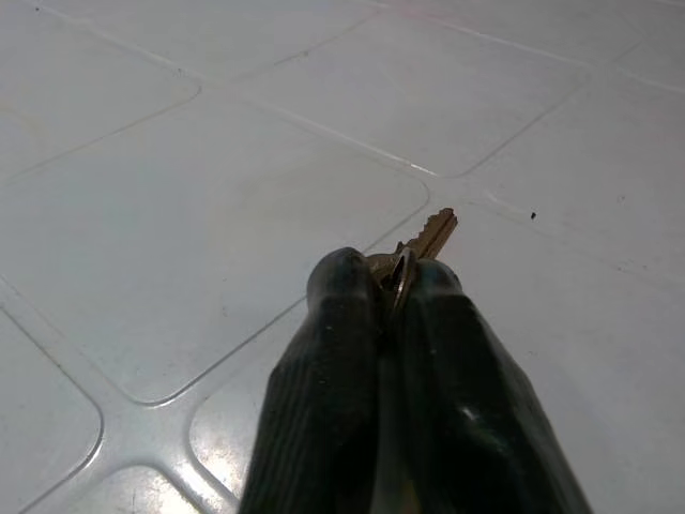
I need to know if the spot at (x=87, y=247) is closer than 23 cm to the camera.
1. No
2. Yes

2

Please identify which of the spot at (x=231, y=311) and the spot at (x=394, y=111) is nearest the camera.
1. the spot at (x=394, y=111)
2. the spot at (x=231, y=311)

2

How much is the distance from the spot at (x=15, y=118) to the spot at (x=64, y=368)?
1. 5.5 cm
2. 11.8 cm

2

Compute the depth of the spot at (x=109, y=114) in camera coordinates.
1. 33.8 cm
2. 23.7 cm
3. 48.1 cm
4. 16.6 cm

4

Tell me: the spot at (x=94, y=205) or the spot at (x=64, y=368), which is nearer the camera?
1. the spot at (x=94, y=205)
2. the spot at (x=64, y=368)

2

Work out how far the spot at (x=394, y=111) is from the spot at (x=87, y=247).
1. 11.8 cm
2. 7.2 cm

1

Can you measure the spot at (x=94, y=205) to the spot at (x=231, y=311)?
1. 6.2 cm
2. 3.9 cm

1

